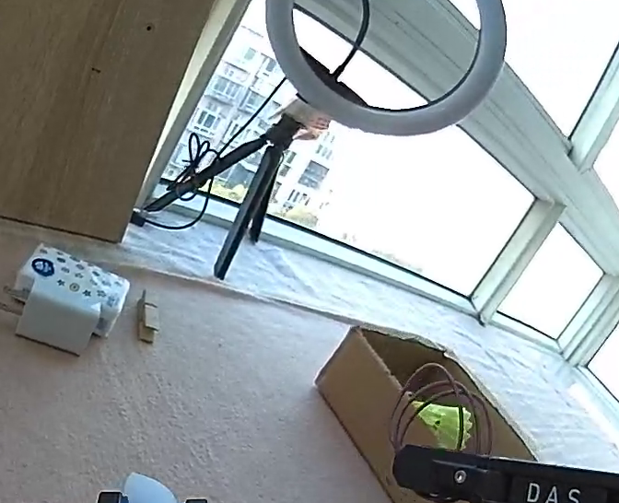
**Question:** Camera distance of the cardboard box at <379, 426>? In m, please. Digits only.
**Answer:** 0.431

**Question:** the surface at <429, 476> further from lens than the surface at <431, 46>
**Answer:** Nope.

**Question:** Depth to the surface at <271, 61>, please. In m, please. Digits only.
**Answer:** 0.690

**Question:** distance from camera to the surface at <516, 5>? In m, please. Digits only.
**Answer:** 0.941

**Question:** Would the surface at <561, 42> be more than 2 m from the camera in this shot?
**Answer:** Nope.

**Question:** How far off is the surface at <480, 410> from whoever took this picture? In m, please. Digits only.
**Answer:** 0.545

